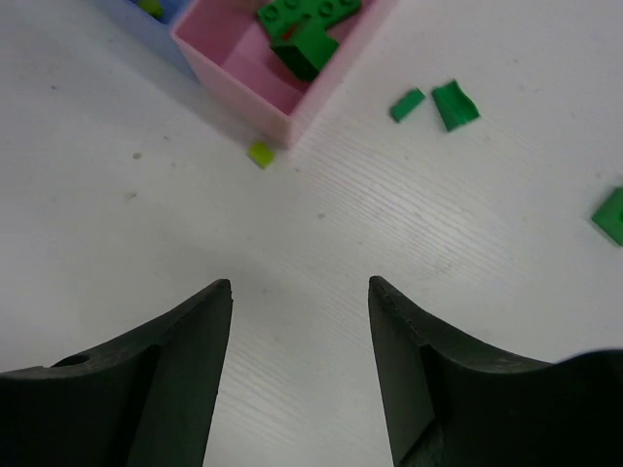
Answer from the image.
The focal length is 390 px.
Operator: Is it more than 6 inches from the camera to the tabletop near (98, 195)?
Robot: Yes.
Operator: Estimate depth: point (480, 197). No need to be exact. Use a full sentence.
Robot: The estimated depth of point (480, 197) from the camera is 11 inches.
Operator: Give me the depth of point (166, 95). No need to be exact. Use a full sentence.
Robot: The depth of point (166, 95) is 10 inches.
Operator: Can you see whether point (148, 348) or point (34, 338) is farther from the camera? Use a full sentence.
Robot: Out of point (148, 348) and point (34, 338), the one further from the camera is point (34, 338).
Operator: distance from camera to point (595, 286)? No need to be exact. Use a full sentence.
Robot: The camera is separated from point (595, 286) by 11 inches.
